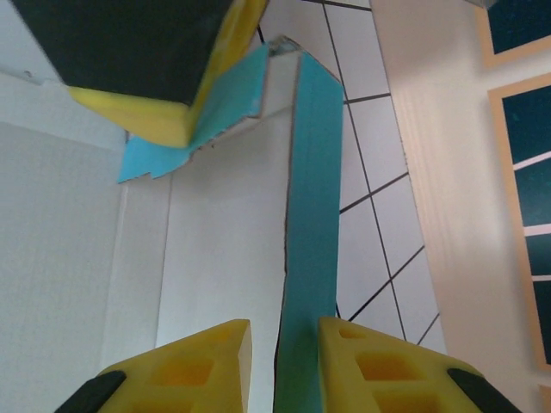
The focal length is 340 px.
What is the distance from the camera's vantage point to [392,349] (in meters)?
0.07

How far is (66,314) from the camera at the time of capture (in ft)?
0.54

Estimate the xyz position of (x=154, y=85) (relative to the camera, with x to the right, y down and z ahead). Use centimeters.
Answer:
(-3.2, -3.3, 8.9)

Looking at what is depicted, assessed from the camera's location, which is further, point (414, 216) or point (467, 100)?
point (414, 216)

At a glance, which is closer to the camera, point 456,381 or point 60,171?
point 456,381

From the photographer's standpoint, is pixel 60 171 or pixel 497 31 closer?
pixel 60 171

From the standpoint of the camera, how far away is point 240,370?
7.4 centimetres

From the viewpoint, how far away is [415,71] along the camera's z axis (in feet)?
1.27

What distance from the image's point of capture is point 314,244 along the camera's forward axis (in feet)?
0.30

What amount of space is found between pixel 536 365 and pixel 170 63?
509 millimetres

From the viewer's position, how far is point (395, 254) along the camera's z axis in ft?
1.29

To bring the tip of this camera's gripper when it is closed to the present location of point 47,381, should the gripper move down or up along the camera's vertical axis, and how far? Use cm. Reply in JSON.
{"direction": "down", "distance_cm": 4.6}

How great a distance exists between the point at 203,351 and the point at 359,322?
290 millimetres

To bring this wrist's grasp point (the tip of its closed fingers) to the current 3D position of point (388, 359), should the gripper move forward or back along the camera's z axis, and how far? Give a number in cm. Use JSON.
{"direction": "back", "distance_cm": 2.3}

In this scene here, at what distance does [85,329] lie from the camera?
0.17 meters

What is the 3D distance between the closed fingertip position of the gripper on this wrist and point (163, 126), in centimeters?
7.1

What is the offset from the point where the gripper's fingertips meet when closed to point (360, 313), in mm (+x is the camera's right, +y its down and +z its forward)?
(82, 68, 242)

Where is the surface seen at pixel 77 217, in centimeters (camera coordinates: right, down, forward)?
(-10.1, 0.4, 17.2)

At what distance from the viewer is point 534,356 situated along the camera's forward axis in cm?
39.6

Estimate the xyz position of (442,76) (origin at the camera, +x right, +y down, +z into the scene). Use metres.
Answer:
(0.184, -0.147, 0.371)

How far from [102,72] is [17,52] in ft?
0.37

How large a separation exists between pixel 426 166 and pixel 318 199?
368 mm

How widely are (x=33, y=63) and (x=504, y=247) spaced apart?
450 mm

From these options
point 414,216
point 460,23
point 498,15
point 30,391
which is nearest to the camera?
point 30,391

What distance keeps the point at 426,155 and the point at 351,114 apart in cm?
12.3

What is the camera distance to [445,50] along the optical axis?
1.184 feet

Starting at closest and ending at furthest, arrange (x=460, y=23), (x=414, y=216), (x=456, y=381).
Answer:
(x=456, y=381) → (x=460, y=23) → (x=414, y=216)
